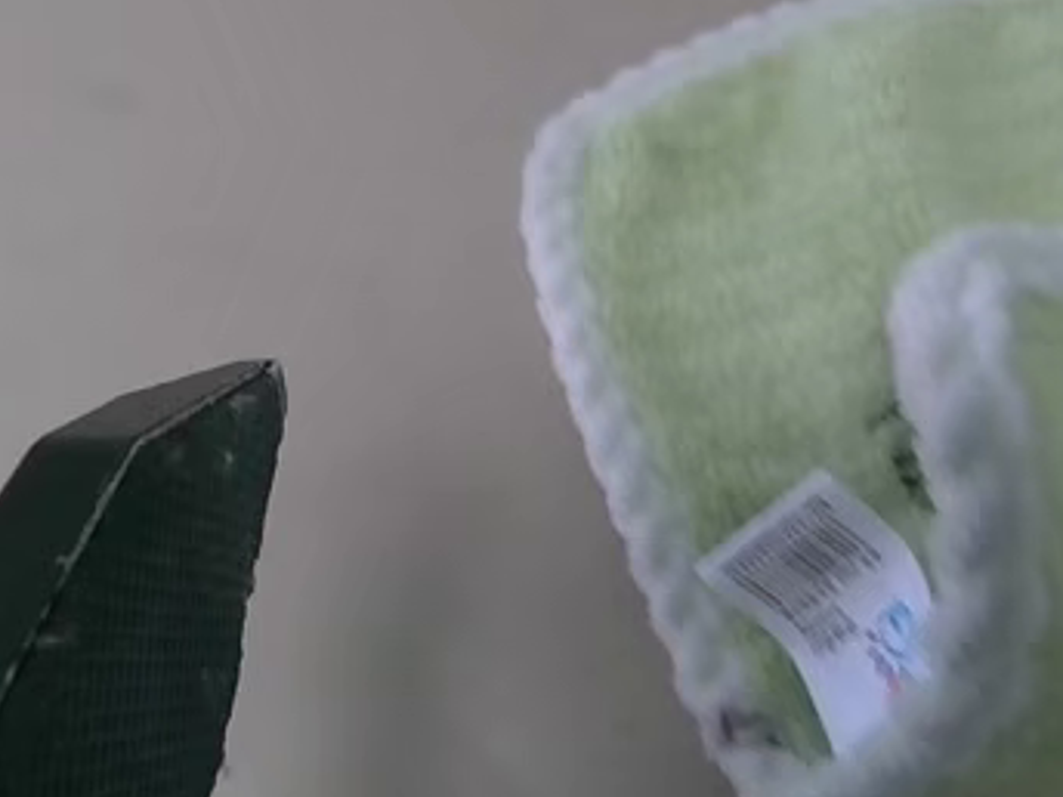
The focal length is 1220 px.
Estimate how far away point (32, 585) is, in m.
0.064
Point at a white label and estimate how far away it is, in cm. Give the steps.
Location: (823, 603)
Opposite edges: (765, 509), (902, 692)
Size in pixels = √((902 − 765)² + (692 − 509)²) = 229 px
Physical size ≈ 2.3 cm
Depth = focal length × physical size ÷ size in pixels = 1220 × 2.3 ÷ 229 = 12.3 cm
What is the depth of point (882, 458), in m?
0.134
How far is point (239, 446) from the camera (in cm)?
9.3
